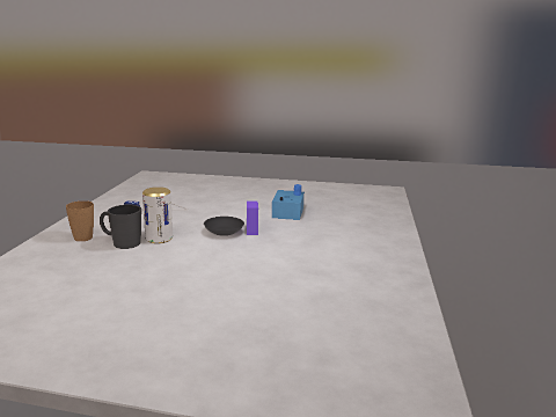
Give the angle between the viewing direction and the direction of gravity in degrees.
71
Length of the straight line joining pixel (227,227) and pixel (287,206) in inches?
6.9
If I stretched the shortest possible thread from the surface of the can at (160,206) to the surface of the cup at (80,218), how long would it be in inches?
4.7
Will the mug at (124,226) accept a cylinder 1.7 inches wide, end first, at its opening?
yes
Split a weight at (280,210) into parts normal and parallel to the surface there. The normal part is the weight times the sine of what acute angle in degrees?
0
